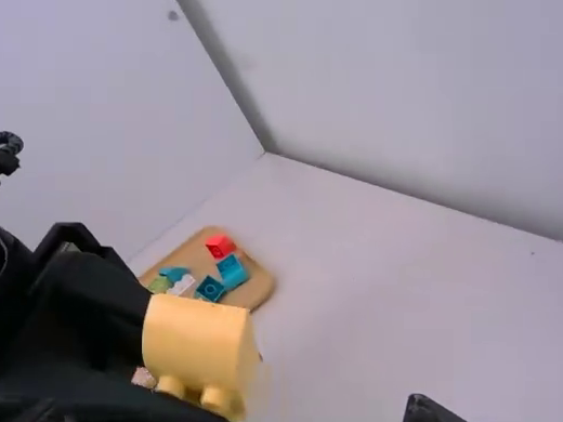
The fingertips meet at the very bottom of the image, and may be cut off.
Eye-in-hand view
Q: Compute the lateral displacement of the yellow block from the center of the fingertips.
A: left by 1 centimeter
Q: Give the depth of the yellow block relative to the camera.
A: 14 centimeters
